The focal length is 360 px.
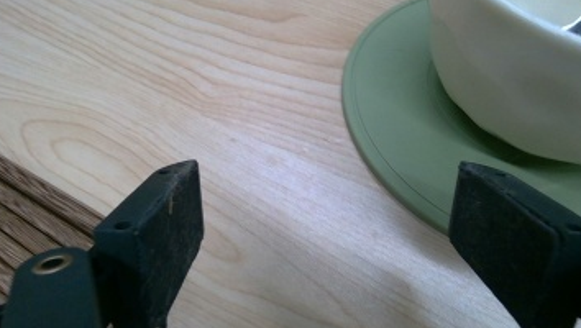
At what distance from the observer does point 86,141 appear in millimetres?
161

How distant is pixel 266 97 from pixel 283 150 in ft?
0.10

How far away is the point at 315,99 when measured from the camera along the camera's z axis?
0.17 m

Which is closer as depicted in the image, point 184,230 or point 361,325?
point 184,230

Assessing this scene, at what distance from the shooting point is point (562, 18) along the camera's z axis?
158mm

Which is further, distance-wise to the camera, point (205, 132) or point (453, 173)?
point (205, 132)

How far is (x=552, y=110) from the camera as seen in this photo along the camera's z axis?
0.10m

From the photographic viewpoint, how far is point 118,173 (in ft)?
0.50

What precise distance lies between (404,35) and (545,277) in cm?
14.4

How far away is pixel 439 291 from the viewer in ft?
0.39

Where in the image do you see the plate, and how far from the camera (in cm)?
(393,128), 15.0 cm

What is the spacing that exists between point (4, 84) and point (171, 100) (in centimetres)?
9.2

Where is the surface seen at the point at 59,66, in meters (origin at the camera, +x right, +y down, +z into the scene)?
(-0.121, -0.051, 0.189)

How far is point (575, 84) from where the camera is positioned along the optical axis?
0.09 meters

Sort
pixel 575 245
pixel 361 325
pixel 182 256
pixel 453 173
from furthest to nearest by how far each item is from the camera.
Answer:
pixel 453 173 > pixel 361 325 > pixel 182 256 > pixel 575 245

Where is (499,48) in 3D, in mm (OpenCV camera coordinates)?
(56, -31, 94)

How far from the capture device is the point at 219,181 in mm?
146

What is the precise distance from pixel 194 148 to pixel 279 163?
0.04 meters
